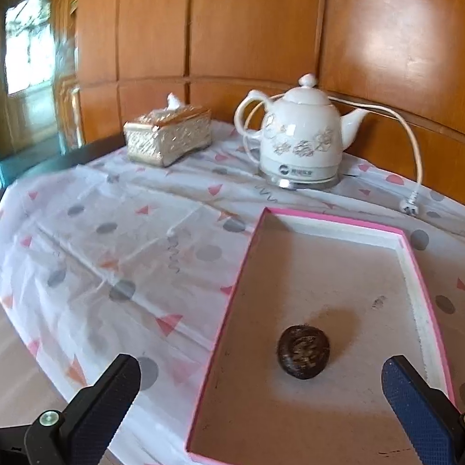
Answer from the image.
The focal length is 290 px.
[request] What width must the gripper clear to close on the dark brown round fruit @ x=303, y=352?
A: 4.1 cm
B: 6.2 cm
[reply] A: 4.1 cm
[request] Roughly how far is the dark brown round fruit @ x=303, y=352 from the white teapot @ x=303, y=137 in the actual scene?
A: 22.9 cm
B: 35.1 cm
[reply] B: 35.1 cm
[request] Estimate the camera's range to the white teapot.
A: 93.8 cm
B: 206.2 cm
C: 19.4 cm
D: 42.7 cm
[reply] D: 42.7 cm
